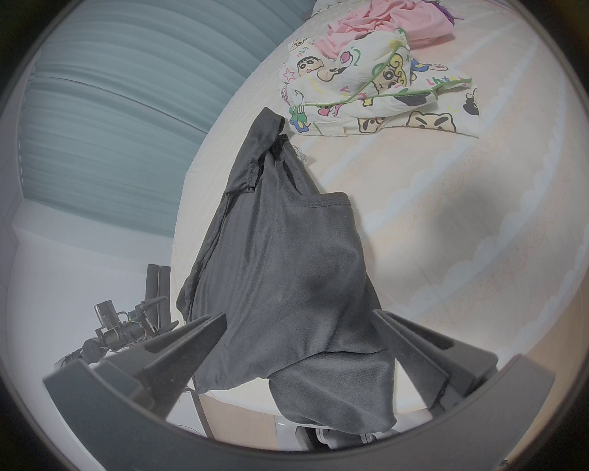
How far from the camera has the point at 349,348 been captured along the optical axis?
10.1cm

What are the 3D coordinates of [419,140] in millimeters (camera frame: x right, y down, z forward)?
(119, -90, 111)

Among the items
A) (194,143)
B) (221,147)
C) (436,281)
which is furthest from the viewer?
(194,143)

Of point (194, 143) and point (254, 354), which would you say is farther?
point (194, 143)

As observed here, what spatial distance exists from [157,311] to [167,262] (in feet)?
2.38

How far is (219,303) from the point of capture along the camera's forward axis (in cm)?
26.5

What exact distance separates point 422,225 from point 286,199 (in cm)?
14.5

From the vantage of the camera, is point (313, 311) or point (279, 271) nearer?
point (313, 311)

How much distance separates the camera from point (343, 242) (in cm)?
11.8

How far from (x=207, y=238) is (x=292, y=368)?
33.8cm

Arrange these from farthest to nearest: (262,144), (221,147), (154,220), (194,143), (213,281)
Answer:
1. (154,220)
2. (194,143)
3. (221,147)
4. (213,281)
5. (262,144)

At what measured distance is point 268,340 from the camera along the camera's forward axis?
16.4 centimetres

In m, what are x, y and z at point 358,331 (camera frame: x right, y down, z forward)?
(0.048, 0.070, 0.101)

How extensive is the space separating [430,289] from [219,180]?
0.50 meters

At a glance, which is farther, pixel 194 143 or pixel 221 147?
pixel 194 143

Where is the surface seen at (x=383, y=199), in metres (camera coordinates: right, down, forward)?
(0.080, -0.033, 0.129)

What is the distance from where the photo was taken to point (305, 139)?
0.705ft

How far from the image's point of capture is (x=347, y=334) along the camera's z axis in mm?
105

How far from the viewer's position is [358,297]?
0.11 meters

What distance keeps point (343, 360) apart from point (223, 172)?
0.48 meters

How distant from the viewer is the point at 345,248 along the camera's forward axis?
0.382 ft

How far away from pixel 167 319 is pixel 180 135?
1980 mm

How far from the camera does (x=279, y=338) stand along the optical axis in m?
0.15
